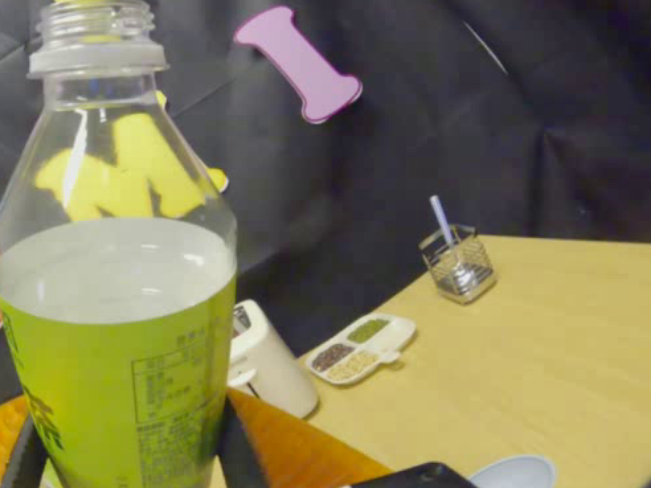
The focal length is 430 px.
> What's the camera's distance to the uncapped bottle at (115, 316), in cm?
7.5 cm
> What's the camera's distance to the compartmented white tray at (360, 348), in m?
0.644 m
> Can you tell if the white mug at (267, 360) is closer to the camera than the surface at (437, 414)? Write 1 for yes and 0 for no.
0
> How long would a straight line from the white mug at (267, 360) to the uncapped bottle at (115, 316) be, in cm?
44.4 cm
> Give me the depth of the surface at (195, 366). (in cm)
9.1 cm
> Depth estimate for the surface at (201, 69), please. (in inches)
29.5 in
